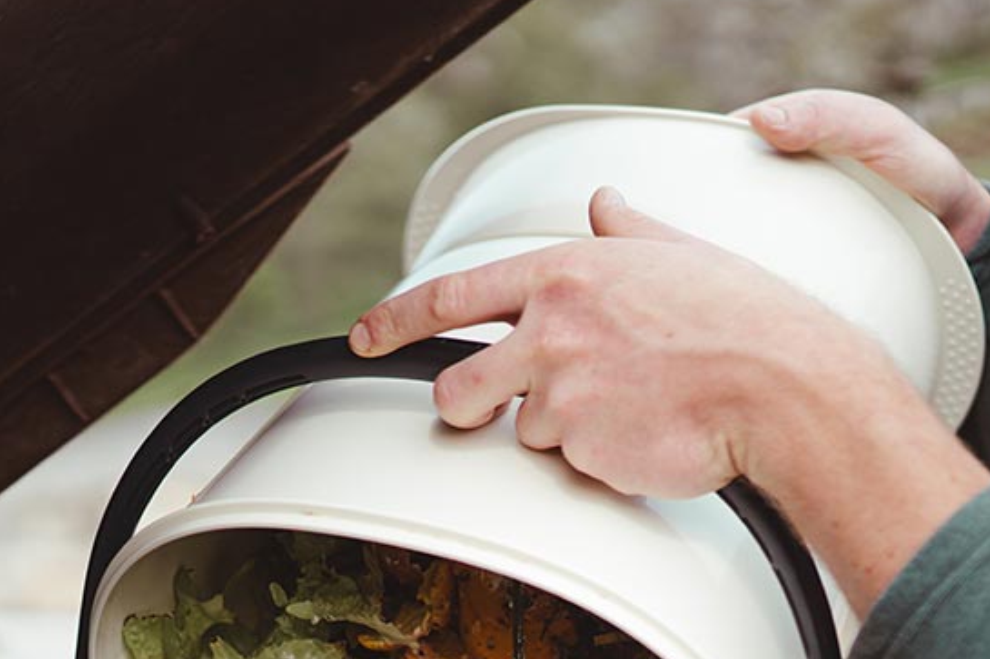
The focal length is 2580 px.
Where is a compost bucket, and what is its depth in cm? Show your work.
Position in the image: (534, 500)
Edges: (91, 587), (978, 325)
Apparent span = √((978 − 91)² + (587 − 325)²) = 925 px
True span ≈ 31.4 cm
Distance = focal length × true span / apparent span = 2580 × 31.4 / 925 = 87.6 cm
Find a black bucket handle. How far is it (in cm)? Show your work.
Position in the image: (431, 363)
Edges: (164, 418), (840, 658)
Apparent span = √((840 − 164)² + (658 − 418)²) = 717 px
True span ≈ 24.0 cm
Distance = focal length × true span / apparent span = 2580 × 24.0 / 717 = 86.4 cm
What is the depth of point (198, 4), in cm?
87.7
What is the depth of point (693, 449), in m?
0.83
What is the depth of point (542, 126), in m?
1.02
